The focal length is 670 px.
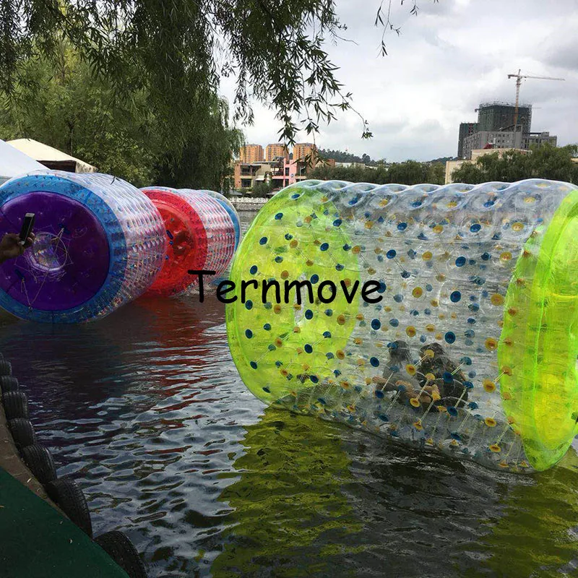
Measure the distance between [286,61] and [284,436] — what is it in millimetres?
2983

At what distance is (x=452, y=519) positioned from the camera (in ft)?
14.1

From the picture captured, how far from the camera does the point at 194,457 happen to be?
16.9 feet

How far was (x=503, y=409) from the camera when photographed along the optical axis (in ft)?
14.5

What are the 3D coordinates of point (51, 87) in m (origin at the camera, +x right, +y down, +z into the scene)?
(-8.17, -6.95, 22.92)

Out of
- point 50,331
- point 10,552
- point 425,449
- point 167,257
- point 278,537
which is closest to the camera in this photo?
point 10,552

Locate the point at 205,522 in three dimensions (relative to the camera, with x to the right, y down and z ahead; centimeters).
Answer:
(-52, 147, 418)

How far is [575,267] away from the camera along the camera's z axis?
4.19 m

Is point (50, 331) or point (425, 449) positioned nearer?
point (425, 449)

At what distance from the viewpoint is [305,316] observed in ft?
17.7

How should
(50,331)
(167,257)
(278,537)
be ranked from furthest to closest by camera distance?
(167,257)
(50,331)
(278,537)

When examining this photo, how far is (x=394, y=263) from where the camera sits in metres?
4.95

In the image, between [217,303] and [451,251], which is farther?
[217,303]

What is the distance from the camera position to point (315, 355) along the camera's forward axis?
534 centimetres

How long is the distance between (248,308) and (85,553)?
304cm

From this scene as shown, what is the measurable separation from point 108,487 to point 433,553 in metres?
2.21

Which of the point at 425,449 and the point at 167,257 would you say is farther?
the point at 167,257

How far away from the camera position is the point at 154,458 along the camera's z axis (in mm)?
5117

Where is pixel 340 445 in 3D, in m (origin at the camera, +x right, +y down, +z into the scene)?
(0.42, 1.27, 5.40)

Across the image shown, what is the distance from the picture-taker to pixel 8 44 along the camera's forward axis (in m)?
5.59

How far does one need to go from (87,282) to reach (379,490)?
573 cm

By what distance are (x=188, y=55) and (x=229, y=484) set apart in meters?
3.16

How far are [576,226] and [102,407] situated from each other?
4328 mm
